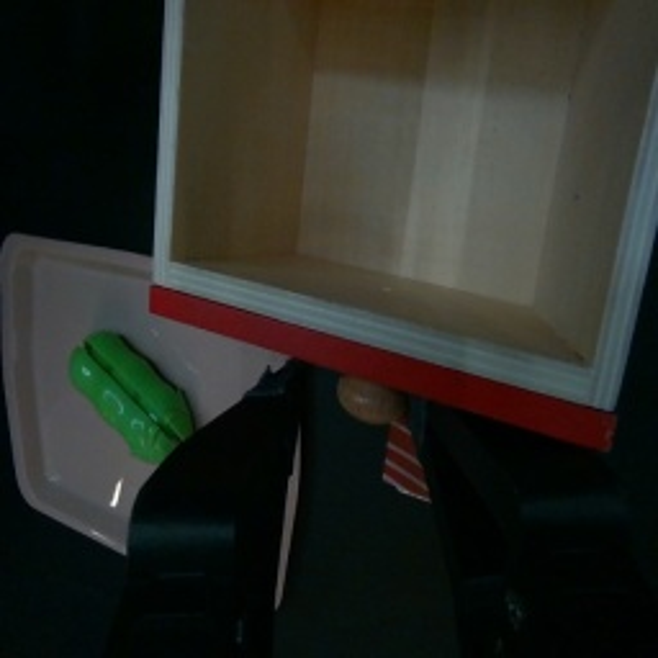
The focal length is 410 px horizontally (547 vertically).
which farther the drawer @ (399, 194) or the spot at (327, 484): the spot at (327, 484)
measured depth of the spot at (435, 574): 17.5 centimetres
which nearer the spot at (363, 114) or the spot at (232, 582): the spot at (232, 582)
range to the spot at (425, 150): 14.2 centimetres
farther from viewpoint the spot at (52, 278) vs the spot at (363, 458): the spot at (52, 278)
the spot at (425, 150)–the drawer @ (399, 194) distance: 1.4 centimetres
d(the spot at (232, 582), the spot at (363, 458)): 11.5 centimetres
